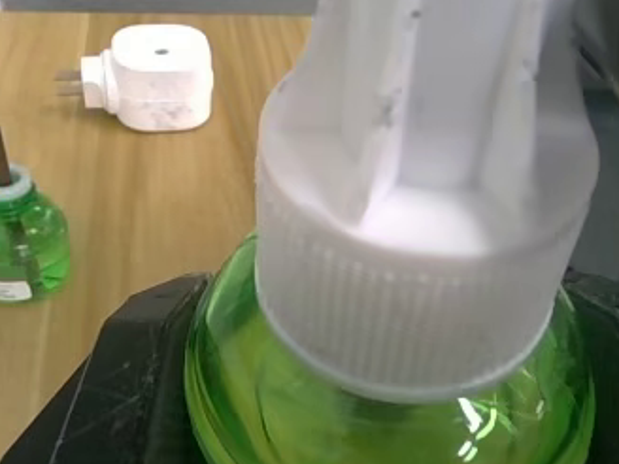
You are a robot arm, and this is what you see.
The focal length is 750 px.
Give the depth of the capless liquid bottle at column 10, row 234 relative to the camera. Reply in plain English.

The camera sees the capless liquid bottle at column 10, row 234 at a depth of 11.0 inches.

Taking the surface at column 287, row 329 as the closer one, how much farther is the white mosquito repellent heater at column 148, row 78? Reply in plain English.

Relative to the surface at column 287, row 329, the white mosquito repellent heater at column 148, row 78 is further back by 12.4 inches.

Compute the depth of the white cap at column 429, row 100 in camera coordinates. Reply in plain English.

Relative to the camera, the white cap at column 429, row 100 sits at a depth of 2.1 inches.

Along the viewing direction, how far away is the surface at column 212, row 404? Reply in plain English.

Relative to the camera, the surface at column 212, row 404 sits at a depth of 2.8 inches.

